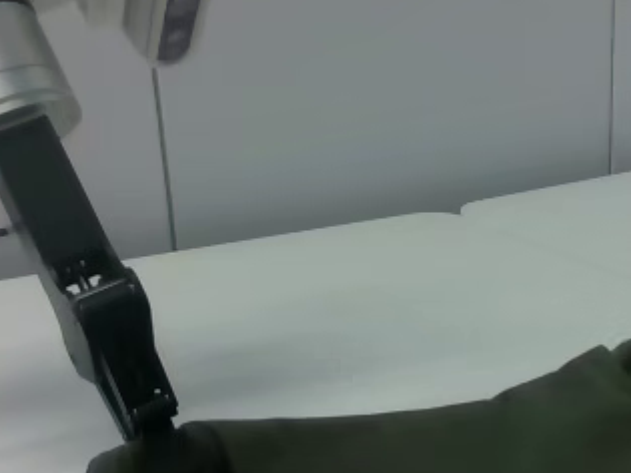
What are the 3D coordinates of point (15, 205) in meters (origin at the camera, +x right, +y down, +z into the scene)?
(-0.119, -0.012, 0.492)

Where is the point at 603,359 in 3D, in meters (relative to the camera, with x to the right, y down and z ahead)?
(0.134, 0.057, 0.556)

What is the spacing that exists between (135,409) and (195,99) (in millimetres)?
443

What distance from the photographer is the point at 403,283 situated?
76.9cm

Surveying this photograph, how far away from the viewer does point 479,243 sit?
84.3 cm

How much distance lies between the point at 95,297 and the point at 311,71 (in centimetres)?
48.2

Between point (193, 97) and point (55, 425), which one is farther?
point (193, 97)

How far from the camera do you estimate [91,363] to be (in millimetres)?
501

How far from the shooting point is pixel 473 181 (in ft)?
3.305

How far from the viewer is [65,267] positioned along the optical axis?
493 mm

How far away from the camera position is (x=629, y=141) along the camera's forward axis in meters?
1.054

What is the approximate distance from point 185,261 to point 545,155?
346 millimetres

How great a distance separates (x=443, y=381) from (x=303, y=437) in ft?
0.329

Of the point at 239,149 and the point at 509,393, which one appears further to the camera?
the point at 239,149

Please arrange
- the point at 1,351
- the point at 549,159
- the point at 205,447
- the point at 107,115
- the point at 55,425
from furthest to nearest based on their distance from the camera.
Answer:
1. the point at 549,159
2. the point at 107,115
3. the point at 1,351
4. the point at 55,425
5. the point at 205,447

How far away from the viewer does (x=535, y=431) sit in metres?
0.508

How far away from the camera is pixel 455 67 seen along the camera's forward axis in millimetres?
979
